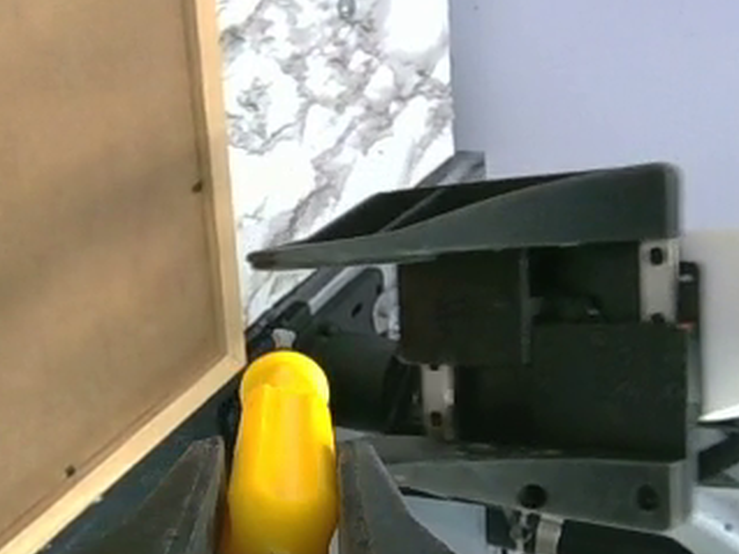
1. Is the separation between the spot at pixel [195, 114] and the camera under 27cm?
Nope.
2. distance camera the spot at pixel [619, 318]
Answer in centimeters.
Approx. 28.1cm.
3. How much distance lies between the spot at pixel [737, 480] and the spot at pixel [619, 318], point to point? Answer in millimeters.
Approx. 177mm.
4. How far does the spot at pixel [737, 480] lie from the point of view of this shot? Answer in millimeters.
Approx. 411mm.
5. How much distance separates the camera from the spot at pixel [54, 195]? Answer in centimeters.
Approx. 35.5cm.
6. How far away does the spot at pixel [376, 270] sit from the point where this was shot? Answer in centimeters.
Approx. 65.4cm.
